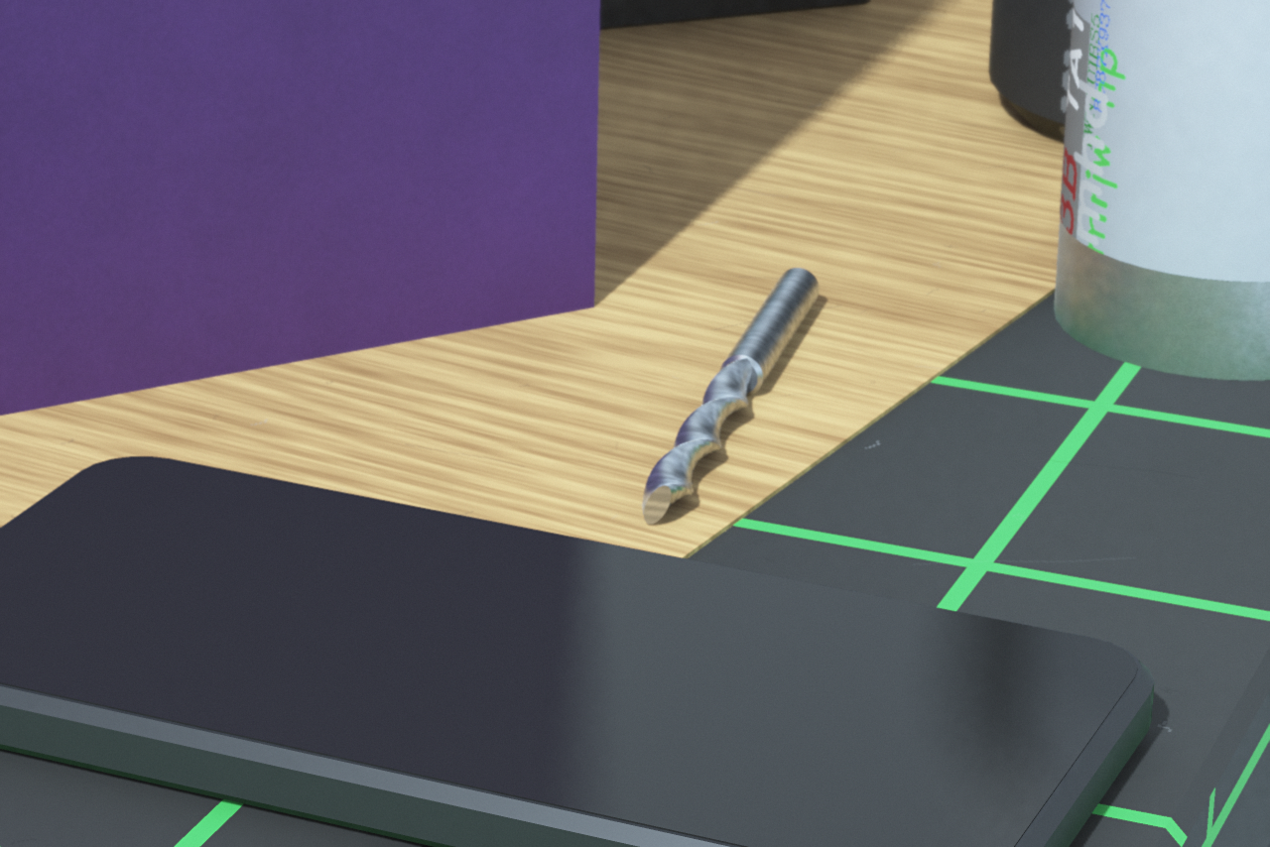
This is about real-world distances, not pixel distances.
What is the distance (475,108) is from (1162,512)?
0.12 m

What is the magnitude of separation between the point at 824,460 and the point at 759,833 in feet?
0.40

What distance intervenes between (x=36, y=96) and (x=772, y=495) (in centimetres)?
11.1

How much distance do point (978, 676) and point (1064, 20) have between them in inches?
8.38

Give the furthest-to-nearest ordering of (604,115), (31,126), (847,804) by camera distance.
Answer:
1. (604,115)
2. (31,126)
3. (847,804)

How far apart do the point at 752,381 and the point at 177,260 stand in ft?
0.27

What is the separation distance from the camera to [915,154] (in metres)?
0.67

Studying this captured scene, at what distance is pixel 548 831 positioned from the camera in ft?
1.44

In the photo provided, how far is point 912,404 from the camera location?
569 mm

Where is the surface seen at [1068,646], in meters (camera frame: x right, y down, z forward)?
(0.051, 0.026, 0.478)

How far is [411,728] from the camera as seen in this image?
45.5cm

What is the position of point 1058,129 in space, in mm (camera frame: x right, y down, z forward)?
(69, -48, 668)

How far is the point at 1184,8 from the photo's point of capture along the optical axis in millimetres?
562

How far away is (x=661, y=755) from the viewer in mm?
450

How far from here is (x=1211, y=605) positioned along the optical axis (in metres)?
0.51

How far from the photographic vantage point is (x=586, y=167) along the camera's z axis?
1.936ft

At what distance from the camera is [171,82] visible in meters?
0.55

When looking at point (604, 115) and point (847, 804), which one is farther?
point (604, 115)

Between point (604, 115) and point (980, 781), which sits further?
point (604, 115)

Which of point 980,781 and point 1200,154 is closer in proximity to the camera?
point 980,781

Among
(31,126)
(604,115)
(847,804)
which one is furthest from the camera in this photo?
(604,115)

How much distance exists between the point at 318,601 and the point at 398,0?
0.11 metres

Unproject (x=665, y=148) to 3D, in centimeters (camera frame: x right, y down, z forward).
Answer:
(0.5, -4.5, 66.7)
